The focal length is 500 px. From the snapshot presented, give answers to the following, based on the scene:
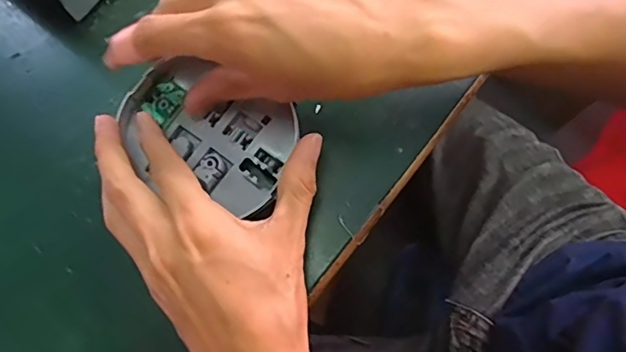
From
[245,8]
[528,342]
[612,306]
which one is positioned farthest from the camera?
[528,342]

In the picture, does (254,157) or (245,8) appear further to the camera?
(254,157)

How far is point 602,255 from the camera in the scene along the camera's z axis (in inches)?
17.74

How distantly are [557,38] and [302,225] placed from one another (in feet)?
0.52

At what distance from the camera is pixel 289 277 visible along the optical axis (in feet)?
0.82

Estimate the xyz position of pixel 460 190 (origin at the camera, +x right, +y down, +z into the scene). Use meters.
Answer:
(0.165, 0.017, 0.548)

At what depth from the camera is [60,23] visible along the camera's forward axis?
32.4cm

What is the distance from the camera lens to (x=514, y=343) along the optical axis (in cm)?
41.9

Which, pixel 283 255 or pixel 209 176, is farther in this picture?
pixel 209 176

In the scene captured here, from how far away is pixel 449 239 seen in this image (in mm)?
546

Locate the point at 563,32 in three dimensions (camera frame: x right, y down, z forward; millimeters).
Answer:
(123, -71, 243)

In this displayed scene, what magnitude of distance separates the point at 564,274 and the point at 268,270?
34.0 centimetres

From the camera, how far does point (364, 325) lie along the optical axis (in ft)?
3.30

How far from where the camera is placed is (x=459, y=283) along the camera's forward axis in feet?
1.61

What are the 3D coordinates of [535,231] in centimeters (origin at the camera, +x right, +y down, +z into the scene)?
(22.4, 5.6, 49.0)

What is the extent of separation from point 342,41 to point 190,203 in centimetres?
10.6

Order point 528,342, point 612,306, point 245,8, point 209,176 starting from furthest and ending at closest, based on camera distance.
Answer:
1. point 528,342
2. point 612,306
3. point 209,176
4. point 245,8

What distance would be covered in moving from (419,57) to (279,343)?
0.15 m

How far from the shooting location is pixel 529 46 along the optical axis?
0.24 m

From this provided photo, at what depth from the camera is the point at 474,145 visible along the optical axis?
0.56 meters

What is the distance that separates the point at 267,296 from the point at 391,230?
33.91 inches

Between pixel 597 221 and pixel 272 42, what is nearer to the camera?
pixel 272 42

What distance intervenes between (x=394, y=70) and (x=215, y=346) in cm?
15.8
